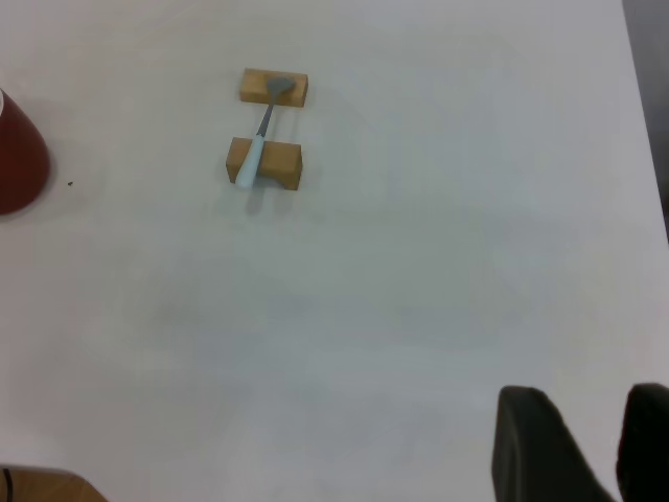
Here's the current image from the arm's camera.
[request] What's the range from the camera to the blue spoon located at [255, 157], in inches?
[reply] 21.5 in
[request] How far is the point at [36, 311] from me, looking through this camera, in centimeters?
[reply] 51.4 cm
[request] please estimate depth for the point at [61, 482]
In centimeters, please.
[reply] 44.9 cm
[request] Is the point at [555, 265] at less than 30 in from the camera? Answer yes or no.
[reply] Yes
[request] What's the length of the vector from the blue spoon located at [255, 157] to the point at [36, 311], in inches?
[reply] 8.5 in
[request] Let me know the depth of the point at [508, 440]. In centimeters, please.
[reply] 10.8 cm
